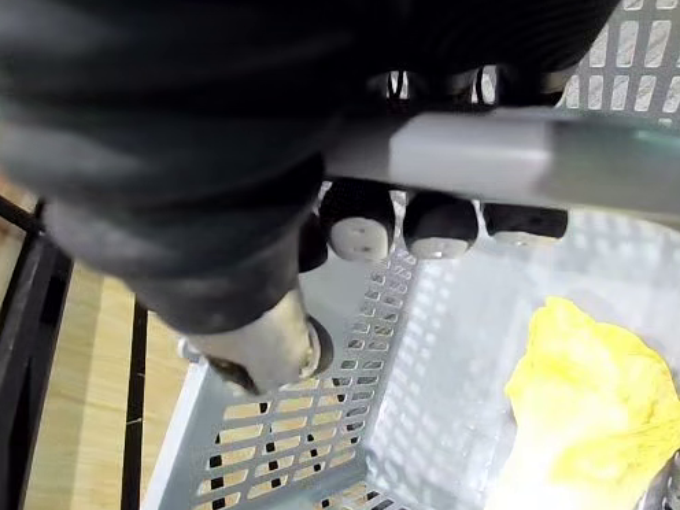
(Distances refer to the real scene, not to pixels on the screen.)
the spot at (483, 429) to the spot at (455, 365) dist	5.2 cm.
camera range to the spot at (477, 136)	6.9 cm.
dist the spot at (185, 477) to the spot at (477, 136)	22.1 cm.
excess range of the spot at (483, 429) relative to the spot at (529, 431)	4.6 cm.
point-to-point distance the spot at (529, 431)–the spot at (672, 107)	21.1 cm.
